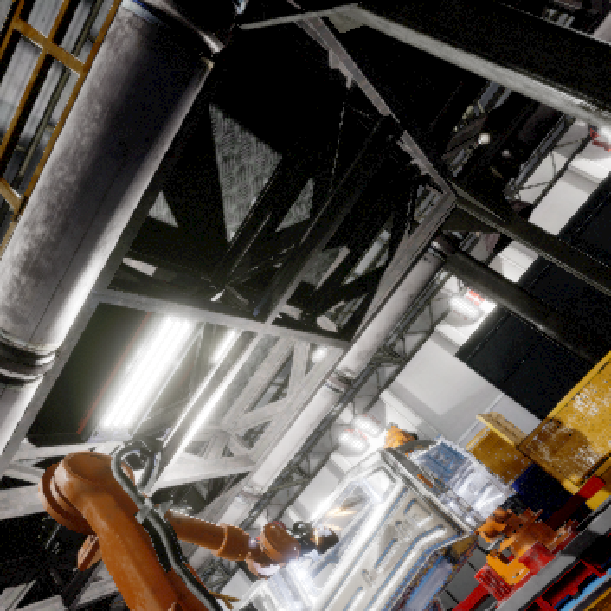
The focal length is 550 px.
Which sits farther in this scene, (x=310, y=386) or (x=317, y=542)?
(x=310, y=386)

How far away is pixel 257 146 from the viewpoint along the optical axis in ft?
15.7

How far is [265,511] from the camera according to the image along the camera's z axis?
28735mm

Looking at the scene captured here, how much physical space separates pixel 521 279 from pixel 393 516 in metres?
13.5

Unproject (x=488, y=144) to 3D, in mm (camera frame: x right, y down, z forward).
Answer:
(1851, -1627, 6459)

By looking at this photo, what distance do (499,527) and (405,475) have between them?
343 centimetres

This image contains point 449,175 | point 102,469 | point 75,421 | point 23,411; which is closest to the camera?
point 102,469

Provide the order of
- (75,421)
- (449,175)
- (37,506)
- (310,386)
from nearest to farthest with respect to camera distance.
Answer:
(37,506) → (75,421) → (449,175) → (310,386)

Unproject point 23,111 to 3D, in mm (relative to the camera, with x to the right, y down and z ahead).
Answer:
(-2016, -1366, 3866)

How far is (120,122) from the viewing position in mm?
2614

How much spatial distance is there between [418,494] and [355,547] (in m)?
0.54

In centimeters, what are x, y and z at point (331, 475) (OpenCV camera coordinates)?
(120, 859, 2744)

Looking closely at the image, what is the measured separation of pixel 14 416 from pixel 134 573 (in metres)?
1.61

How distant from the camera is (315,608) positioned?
3463 mm

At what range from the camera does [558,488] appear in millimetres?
9305

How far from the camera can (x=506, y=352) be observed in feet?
51.4

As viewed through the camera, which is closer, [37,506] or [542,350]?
[37,506]

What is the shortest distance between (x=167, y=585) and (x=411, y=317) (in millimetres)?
25416

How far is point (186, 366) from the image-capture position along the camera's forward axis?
5836mm

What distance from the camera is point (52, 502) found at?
210 cm

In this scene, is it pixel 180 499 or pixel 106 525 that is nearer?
pixel 106 525

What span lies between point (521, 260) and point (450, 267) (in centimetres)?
1552

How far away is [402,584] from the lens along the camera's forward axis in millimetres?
3265
